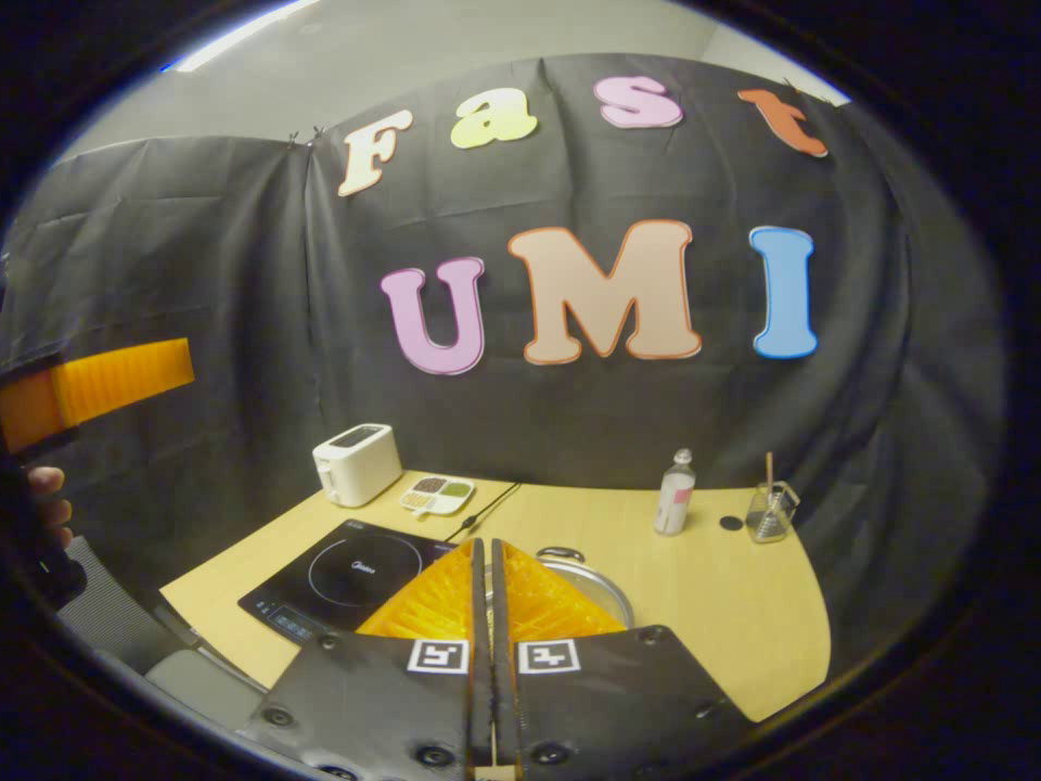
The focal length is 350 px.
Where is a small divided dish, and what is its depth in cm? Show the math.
Location: (437, 495)
Endpoints: (401, 495), (473, 495)
Size in the image = 473 − 401 = 72 px
Real size ≈ 17.0 cm
Distance from the camera = focal length × real size / size in the image = 350 × 17.0 / 72 = 82.6 cm
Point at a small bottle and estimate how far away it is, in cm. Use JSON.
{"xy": [676, 494], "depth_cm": 54.8}
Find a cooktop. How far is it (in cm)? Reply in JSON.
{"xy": [341, 573], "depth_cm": 46.0}
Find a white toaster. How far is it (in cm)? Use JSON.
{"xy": [356, 462], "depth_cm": 76.3}
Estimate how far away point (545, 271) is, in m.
0.690
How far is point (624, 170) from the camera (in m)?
0.560
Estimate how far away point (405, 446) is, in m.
0.968
